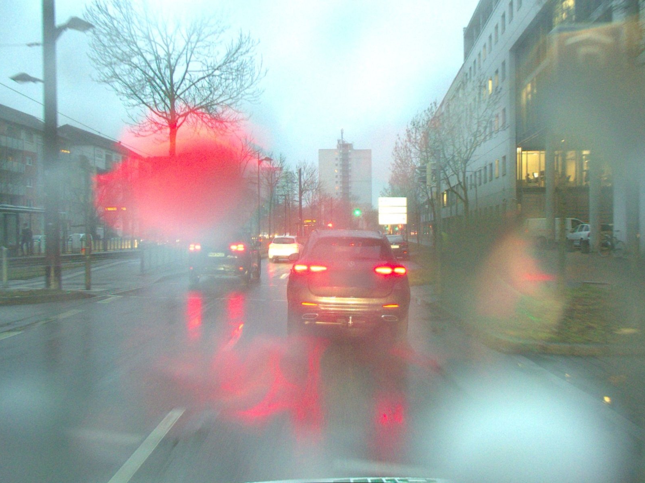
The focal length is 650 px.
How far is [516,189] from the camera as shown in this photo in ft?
155

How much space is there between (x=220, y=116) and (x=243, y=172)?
49.8ft

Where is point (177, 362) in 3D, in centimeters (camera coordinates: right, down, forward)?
(-174, 140, 795)

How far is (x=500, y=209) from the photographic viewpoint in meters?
52.8

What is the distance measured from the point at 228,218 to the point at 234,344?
33.6 ft

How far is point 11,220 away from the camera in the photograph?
1436 inches

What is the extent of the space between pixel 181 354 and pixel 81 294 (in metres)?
7.79

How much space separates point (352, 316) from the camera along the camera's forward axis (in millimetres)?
8920

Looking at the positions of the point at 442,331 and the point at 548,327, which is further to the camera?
the point at 548,327

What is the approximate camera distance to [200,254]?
19.1m

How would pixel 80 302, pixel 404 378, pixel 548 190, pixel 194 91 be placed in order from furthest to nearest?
pixel 548 190, pixel 194 91, pixel 80 302, pixel 404 378

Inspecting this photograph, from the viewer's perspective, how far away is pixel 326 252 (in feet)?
29.5

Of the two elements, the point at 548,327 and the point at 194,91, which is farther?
the point at 194,91

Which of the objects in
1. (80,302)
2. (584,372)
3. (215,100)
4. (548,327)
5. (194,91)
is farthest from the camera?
(215,100)

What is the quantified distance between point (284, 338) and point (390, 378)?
153cm

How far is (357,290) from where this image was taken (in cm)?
900

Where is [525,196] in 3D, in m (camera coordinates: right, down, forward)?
(15.23, -3.23, 48.10)

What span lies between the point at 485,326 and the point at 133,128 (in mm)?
17994

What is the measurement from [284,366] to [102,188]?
10.8 meters

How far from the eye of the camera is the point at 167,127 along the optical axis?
2434cm

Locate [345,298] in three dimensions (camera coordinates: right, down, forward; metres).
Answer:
(0.32, 0.75, 8.94)

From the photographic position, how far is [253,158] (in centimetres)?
4096

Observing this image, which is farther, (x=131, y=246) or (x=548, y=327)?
(x=131, y=246)
